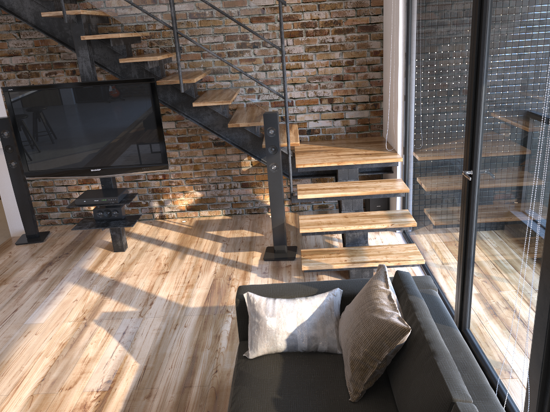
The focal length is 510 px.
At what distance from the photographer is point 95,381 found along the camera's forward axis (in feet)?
9.52

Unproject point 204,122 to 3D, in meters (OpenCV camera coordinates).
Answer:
(-0.62, -0.74, 4.59)

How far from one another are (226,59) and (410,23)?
1.45 m

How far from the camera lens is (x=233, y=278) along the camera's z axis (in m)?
4.01

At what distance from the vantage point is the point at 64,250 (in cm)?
479

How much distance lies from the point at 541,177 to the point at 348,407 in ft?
3.93

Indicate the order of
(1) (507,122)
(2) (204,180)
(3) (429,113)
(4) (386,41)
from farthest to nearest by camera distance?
1. (2) (204,180)
2. (4) (386,41)
3. (3) (429,113)
4. (1) (507,122)

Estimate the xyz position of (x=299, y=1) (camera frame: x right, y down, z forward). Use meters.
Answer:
(0.23, -1.86, 4.68)

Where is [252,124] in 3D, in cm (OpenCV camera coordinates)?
(-18, -66, 415)

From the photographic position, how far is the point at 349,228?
387 cm

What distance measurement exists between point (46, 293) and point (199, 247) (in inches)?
50.9

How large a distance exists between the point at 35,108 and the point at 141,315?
1882 millimetres

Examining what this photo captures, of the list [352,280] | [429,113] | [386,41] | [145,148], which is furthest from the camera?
[386,41]

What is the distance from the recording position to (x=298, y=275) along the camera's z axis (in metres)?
3.98

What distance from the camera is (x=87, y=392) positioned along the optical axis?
2.82m

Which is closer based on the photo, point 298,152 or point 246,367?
point 246,367

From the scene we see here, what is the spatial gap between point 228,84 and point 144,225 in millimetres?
1960

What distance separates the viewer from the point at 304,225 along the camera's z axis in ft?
13.0

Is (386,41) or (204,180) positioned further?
(204,180)

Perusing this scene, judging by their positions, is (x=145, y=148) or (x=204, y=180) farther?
(x=204, y=180)

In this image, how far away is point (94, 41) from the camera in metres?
4.39

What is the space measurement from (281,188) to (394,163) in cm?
100

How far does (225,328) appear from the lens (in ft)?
10.9
